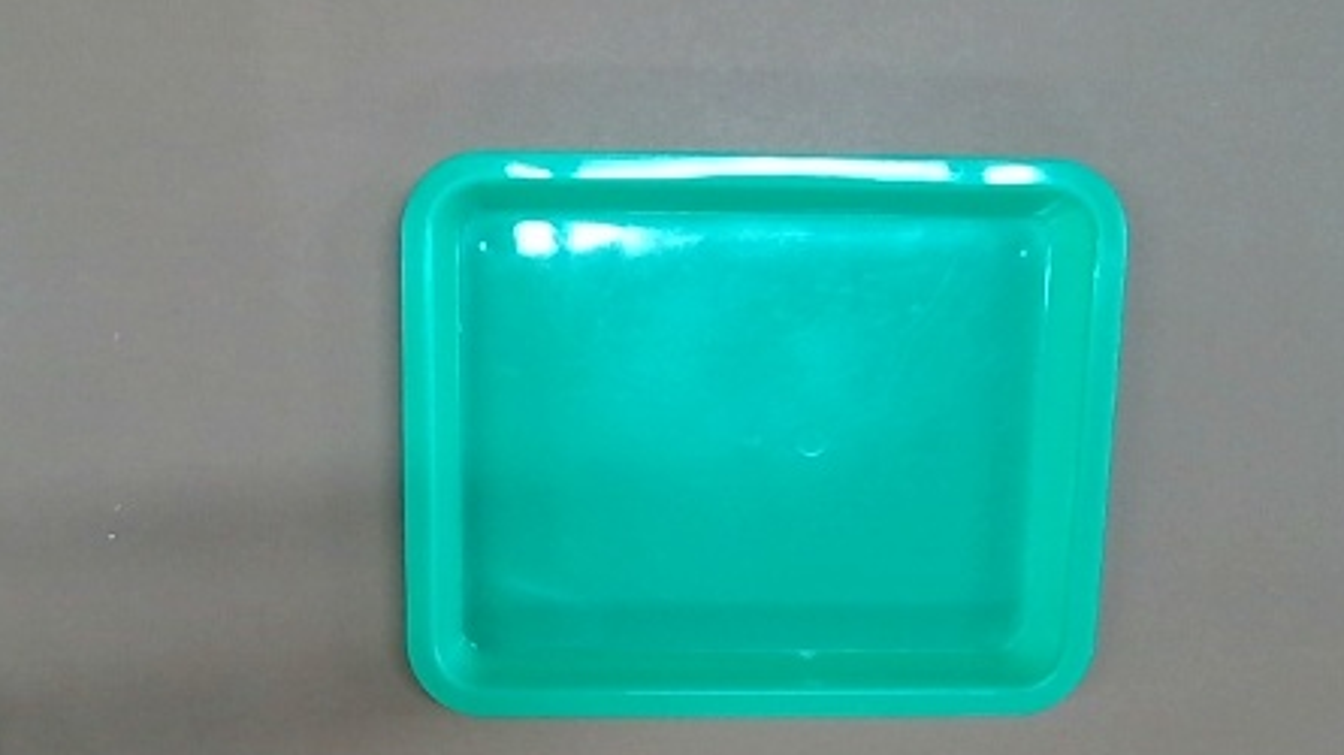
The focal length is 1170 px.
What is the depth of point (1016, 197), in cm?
54.1
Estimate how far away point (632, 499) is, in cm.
57.5
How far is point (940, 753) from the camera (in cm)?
59.9
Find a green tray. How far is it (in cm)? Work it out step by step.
Location: (759, 421)
Edges: (406, 433), (1109, 433)
Apparent size = 1109 − 406 = 703 px
Actual size ≈ 33.3 cm
Depth = focal length × actual size / apparent size = 1170 × 33.3 / 703 = 55.4 cm
